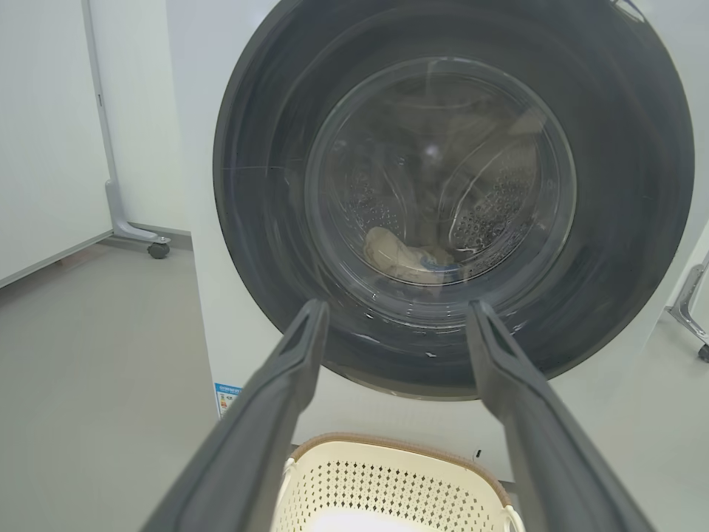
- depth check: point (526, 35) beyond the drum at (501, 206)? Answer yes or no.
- no
